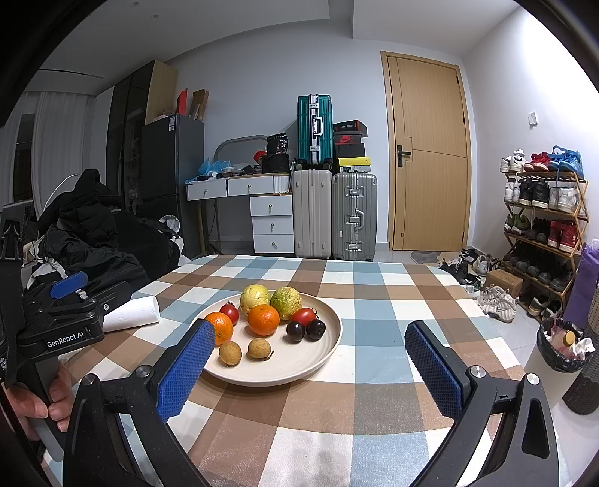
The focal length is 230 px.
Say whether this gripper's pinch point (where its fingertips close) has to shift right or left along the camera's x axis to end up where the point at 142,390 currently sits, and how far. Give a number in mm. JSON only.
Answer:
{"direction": "left", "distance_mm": 53}

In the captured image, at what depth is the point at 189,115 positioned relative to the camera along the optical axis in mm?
1943

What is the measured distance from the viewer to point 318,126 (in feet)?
5.177

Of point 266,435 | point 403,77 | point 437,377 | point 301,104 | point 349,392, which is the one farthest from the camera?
point 403,77

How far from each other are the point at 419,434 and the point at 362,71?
104.18 inches

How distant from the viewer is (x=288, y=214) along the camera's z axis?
1.782 m

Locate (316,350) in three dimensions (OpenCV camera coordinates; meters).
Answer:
(0.007, 0.109, 0.262)

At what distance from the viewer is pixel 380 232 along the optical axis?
7.341ft

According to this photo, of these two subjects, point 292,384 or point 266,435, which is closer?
point 266,435

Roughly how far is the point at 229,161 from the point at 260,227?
910 mm

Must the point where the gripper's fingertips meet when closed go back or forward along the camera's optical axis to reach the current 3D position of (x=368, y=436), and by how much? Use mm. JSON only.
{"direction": "forward", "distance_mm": 19}

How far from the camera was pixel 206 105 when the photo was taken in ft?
6.480

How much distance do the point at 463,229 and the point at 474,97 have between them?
155.2 centimetres

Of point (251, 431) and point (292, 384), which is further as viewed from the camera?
point (292, 384)

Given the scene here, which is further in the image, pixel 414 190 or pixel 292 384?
pixel 414 190

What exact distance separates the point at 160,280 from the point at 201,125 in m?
2.265

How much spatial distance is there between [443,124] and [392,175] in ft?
2.822

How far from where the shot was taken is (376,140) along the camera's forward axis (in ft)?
6.413

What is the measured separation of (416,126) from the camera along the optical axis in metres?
1.851

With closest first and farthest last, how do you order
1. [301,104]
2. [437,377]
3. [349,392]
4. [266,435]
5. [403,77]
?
1. [437,377]
2. [266,435]
3. [349,392]
4. [301,104]
5. [403,77]

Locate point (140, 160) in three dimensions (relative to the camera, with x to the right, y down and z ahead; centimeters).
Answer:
(-186.2, -107.8, 183.0)

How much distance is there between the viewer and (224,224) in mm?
2315

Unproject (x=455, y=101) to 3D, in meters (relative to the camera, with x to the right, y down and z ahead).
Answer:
(1.566, -1.713, 1.673)

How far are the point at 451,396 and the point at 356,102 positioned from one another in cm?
243.2

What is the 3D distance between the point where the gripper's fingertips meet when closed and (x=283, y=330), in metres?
0.189

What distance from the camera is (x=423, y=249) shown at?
7.354ft

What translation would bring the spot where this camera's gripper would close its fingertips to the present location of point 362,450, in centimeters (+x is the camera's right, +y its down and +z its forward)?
(4.1, 11.8, 0.5)
